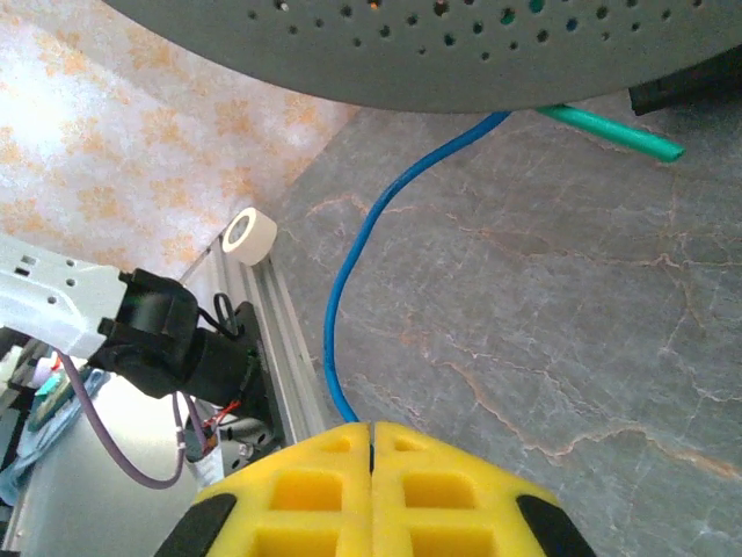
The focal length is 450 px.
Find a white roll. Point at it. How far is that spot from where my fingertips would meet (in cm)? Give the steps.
Where the fingertips would meet: at (377, 445), depth ≈ 9.3 cm
White roll: at (248, 240), depth ≈ 55.3 cm
Forward = object depth - fingertip depth = 55.3 - 9.3 = 46.0 cm
Right of the fingertips ≈ -15.5 cm
Down from the fingertips ≈ -7.7 cm
Distance = sqrt(forward^2 + right^2 + down^2) = sqrt(46.0^2 + (-15.5)^2 + (-7.7)^2) = 49.1 cm
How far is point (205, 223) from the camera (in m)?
0.692
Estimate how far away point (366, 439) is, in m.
0.082
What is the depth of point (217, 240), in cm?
70.1
